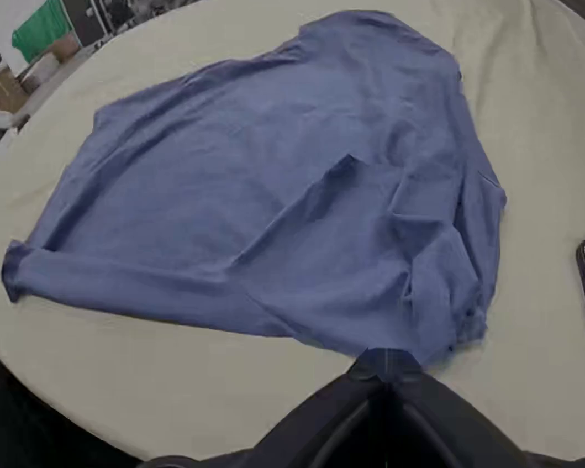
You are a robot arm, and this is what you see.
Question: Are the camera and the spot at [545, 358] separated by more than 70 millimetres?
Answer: Yes

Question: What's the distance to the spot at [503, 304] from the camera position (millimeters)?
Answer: 185

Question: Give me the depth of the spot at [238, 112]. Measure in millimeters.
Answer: 418

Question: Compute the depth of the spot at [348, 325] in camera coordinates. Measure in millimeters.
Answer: 213

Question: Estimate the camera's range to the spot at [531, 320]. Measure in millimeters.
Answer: 171

